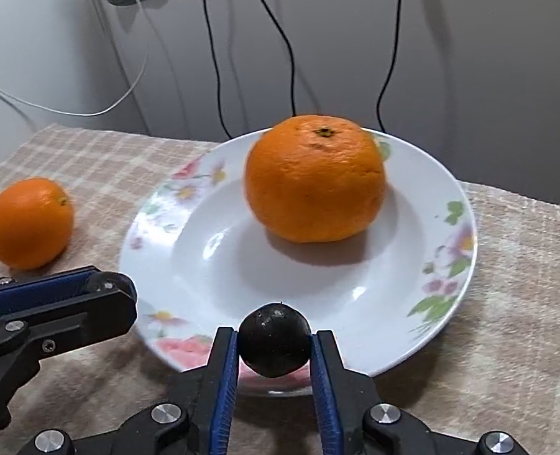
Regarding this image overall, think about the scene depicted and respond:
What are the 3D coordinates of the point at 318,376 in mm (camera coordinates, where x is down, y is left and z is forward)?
(40, -10, 97)

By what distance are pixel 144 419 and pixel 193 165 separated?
0.605 feet

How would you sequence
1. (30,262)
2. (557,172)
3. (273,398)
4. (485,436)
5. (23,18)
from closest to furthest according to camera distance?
(485,436)
(273,398)
(30,262)
(557,172)
(23,18)

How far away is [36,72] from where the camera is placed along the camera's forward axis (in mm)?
426

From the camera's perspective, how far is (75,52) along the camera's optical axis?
47.4 cm

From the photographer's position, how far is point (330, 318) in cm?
17.2

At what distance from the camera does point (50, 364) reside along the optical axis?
7.05 inches

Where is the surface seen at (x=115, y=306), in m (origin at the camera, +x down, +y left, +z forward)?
(0.029, 0.061, 0.132)

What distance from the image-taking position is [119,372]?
6.83 inches

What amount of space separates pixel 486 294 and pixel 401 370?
0.201ft

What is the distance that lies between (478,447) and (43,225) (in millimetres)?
259

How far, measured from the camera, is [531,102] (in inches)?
12.33

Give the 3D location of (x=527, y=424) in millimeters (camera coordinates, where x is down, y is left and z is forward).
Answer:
(81, -105, 119)

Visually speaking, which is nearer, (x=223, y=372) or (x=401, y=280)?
(x=223, y=372)

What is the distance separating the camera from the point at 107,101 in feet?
1.82

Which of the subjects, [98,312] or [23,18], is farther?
[23,18]

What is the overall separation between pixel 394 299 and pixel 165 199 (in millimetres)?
141

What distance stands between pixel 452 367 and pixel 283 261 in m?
0.10

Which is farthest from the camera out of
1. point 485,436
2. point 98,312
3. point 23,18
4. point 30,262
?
point 23,18

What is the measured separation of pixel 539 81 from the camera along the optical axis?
0.29 metres

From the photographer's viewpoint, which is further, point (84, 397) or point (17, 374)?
point (84, 397)

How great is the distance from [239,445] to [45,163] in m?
0.37

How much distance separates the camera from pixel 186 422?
7.3 cm
